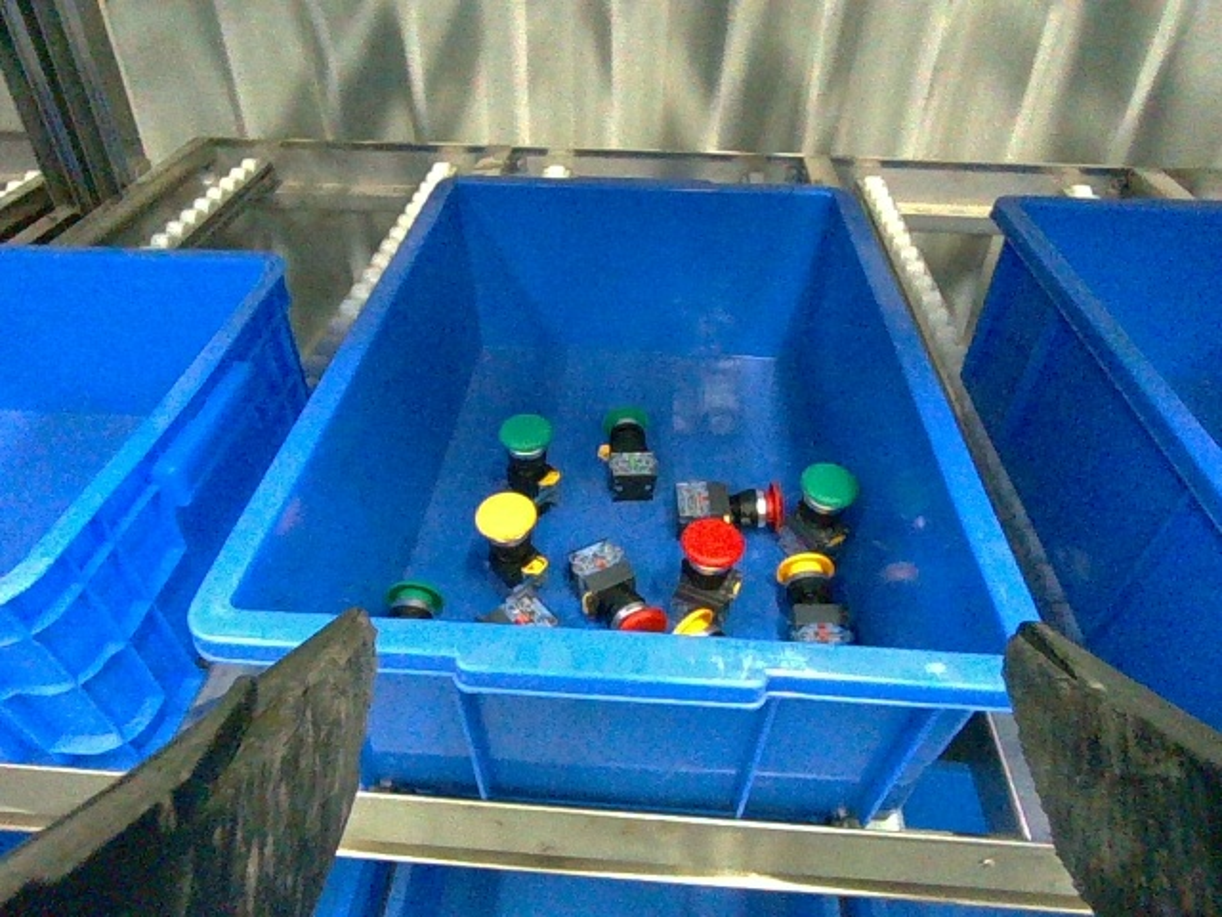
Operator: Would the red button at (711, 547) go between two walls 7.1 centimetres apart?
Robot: Yes.
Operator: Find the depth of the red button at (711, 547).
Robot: Roughly 48.8 centimetres.
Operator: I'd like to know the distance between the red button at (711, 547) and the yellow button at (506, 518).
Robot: Roughly 13.8 centimetres.
